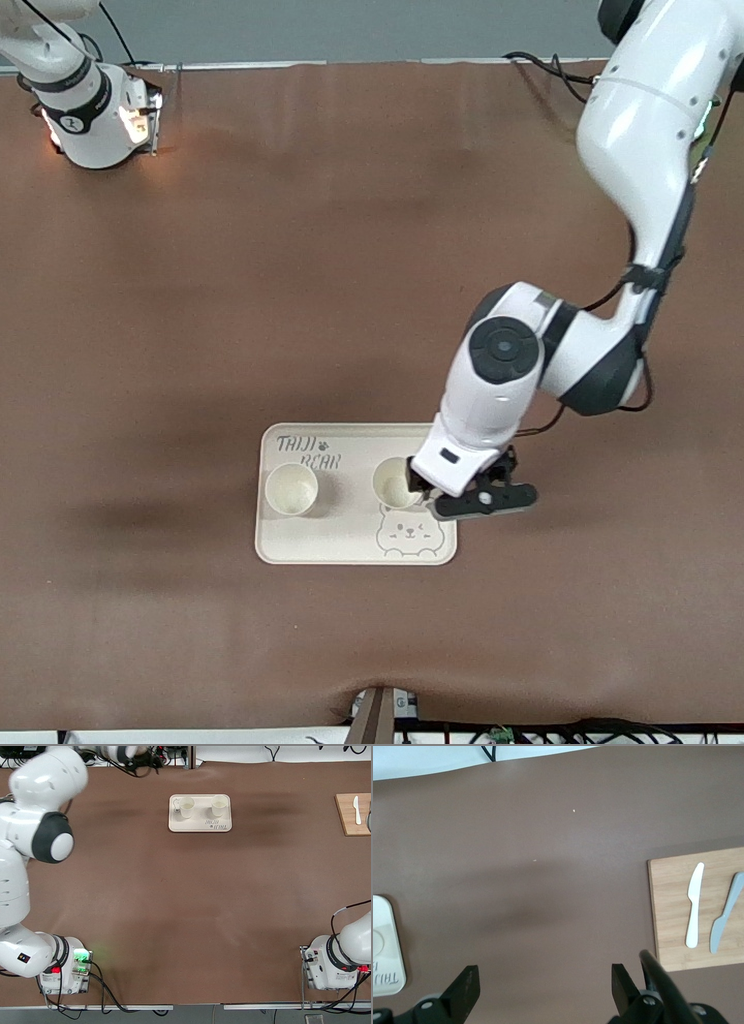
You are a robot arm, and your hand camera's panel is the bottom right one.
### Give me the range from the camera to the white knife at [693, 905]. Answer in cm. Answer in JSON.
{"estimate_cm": 44.7}

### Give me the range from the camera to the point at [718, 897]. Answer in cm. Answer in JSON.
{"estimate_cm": 44.6}

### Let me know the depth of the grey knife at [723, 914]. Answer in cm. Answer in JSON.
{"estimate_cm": 44.7}

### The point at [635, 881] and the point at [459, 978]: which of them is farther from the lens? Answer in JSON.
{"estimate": "point at [635, 881]"}

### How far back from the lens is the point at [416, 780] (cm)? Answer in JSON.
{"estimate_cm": 44.9}

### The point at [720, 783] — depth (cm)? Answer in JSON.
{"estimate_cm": 43.6}

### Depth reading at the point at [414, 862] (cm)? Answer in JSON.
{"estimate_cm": 46.6}

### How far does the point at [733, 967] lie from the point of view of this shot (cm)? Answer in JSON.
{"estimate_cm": 47.4}

